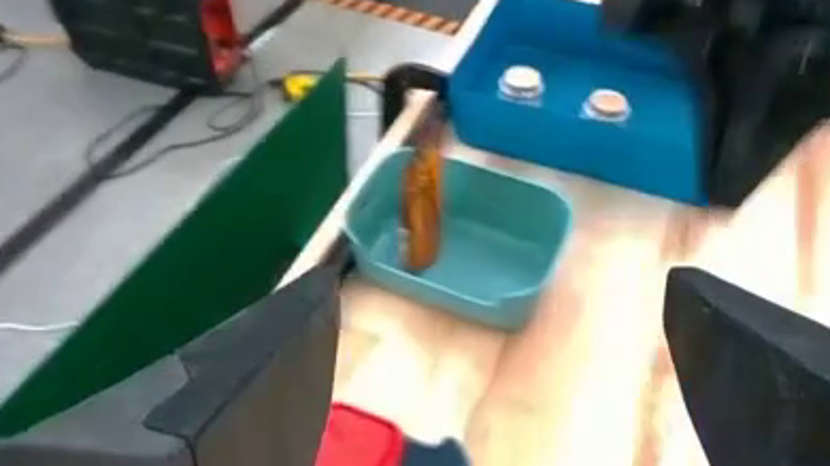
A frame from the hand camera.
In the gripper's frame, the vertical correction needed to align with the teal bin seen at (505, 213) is 15.9 centimetres down.
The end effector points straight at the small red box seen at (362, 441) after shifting 4.2 centimetres to the left and 13.8 centimetres down.
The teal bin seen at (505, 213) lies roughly 43.6 centimetres from the fingertips.
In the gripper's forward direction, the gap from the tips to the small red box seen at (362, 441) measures 12.5 centimetres.
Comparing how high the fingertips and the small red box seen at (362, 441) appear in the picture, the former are higher.
